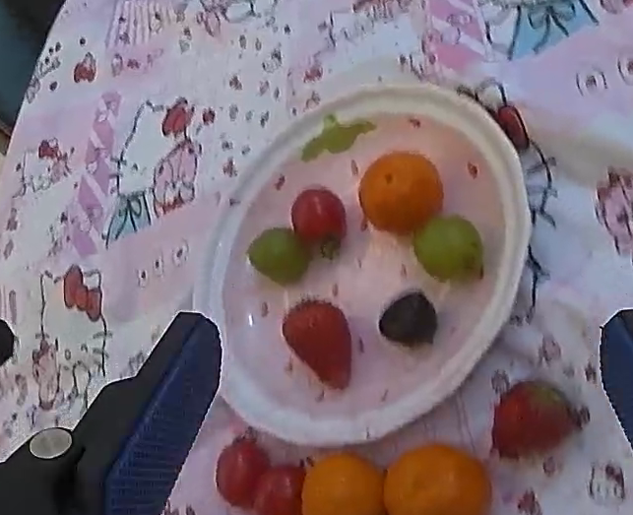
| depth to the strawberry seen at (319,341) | 292 mm. |
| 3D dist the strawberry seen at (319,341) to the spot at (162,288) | 149 mm. |
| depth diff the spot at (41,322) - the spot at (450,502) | 238 mm. |
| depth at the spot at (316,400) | 297 mm. |
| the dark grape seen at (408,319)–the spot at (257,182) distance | 143 mm. |
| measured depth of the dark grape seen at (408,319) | 276 mm. |
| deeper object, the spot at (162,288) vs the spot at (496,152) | The spot at (162,288). |
